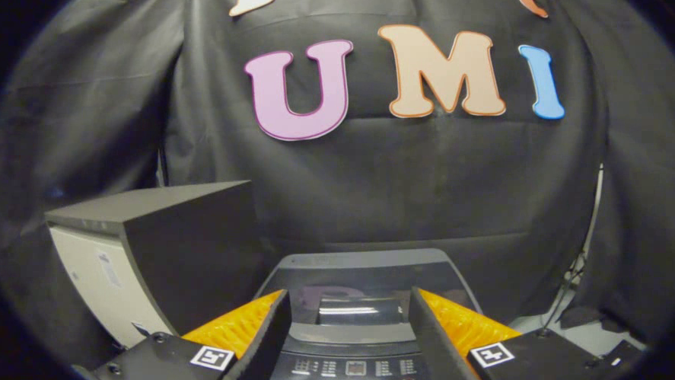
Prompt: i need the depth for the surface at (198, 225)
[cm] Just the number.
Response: 29.2

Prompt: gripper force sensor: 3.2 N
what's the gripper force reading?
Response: The gripper force reads 3.2 N.

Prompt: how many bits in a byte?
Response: Eight bits

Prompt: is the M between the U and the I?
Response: Yes, the M is between the U and the I.

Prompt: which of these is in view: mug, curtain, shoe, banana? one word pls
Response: Curtain

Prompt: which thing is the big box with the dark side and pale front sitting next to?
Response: It's next to the machine with the dark see-through lid.

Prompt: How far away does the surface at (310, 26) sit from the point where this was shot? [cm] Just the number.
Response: 55.4

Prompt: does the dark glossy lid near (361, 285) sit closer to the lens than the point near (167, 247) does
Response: no

